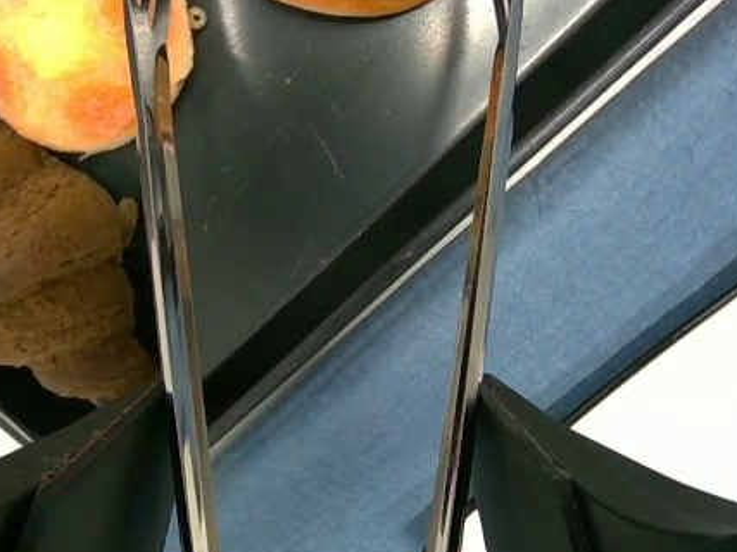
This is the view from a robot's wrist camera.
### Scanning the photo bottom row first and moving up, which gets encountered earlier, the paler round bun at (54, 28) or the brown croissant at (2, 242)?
The brown croissant.

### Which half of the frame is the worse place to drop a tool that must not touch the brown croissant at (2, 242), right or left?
Left.

